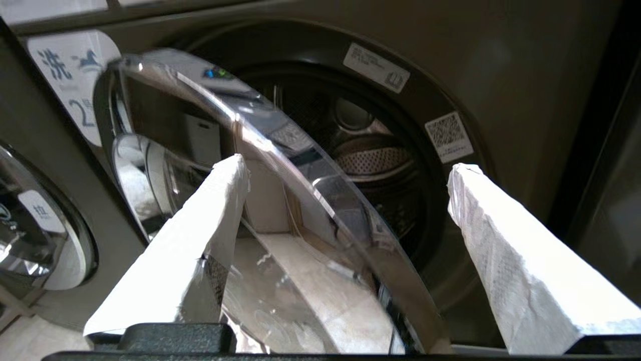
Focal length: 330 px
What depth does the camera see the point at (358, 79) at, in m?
Around 0.323 meters.
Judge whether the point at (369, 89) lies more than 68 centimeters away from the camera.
no
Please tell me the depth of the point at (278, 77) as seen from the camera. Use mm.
The depth is 343 millimeters.
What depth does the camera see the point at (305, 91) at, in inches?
That's 14.0 inches.
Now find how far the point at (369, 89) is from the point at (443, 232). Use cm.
Estimated: 23.7 centimeters.
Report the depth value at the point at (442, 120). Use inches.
The point at (442, 120) sits about 12.9 inches away.
